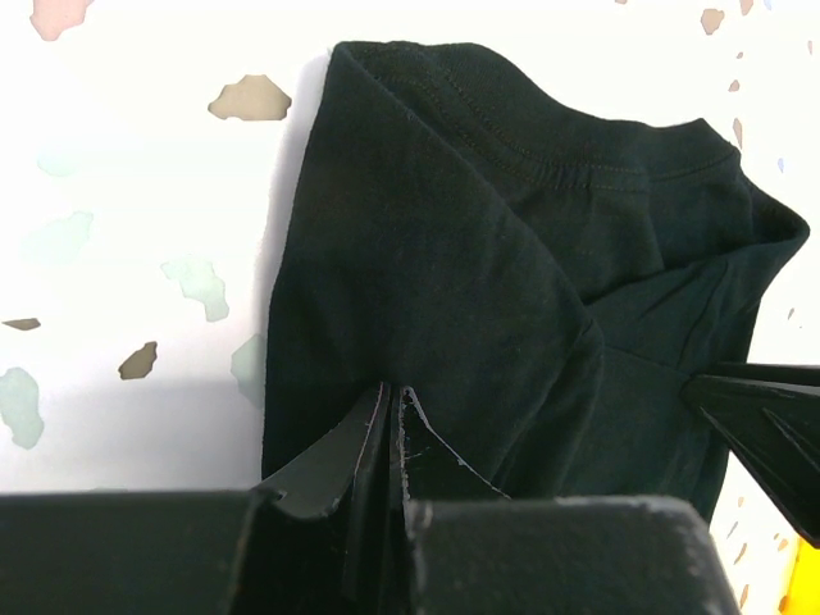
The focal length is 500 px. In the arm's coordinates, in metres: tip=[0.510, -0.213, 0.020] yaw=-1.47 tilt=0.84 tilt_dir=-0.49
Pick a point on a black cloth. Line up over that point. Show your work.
Black cloth: at (519, 256)
Where the gripper would land: (383, 389)
Error right in the picture ≈ 0.044 m
Error up in the picture ≈ 0.040 m
Picture right, in the arm's axes = (cos(yaw), sin(yaw)) = (cos(-1.47), sin(-1.47)) = (0.101, -0.995)
Picture up, in the arm's axes = (-sin(yaw), cos(yaw)) = (0.995, 0.101)
Move = error right · picture right + error up · picture up = 0.044 · (0.101, -0.995) + 0.040 · (0.995, 0.101) = (0.044, -0.040) m
Goal = tip + move = (0.510, -0.213) + (0.044, -0.040) = (0.554, -0.253) m
Distance to move = √(0.044² + (-0.040)²) = 0.059 m
Lined up already (within 0.02 m)? 0.059 ≥ 0.02, so no
